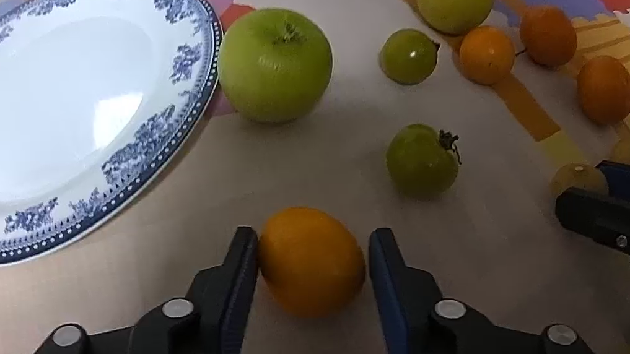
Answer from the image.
1. The camera is staying still. Which way should the blue-and-white plate at (75,97) move so it's centred from side to side in the photo?
Right
2. When the blue-and-white plate at (75,97) is moved to the round green apple at (274,57), does it go right or left in the photo?
Right
3. Does the round green apple at (274,57) measure narrower than 10 centimetres? Write 1 for yes and 0 for no.
1
